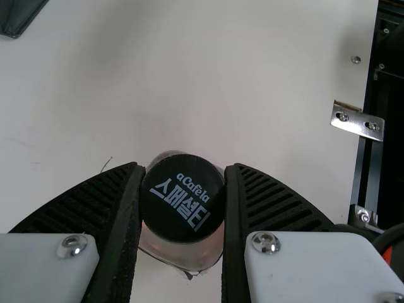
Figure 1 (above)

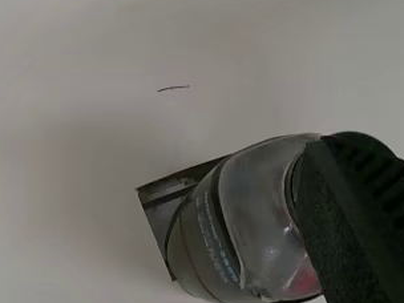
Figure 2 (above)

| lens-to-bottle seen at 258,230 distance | 204 mm |
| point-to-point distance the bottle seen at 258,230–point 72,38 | 205 mm |
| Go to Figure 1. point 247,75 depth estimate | 330 mm |
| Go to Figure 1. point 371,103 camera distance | 333 mm |
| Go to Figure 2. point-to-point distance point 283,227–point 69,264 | 154 mm |
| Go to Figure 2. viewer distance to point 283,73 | 384 mm |
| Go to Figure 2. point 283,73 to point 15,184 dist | 204 mm |
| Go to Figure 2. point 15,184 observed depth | 304 mm |
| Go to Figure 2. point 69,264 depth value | 302 mm |
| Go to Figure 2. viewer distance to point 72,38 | 341 mm |
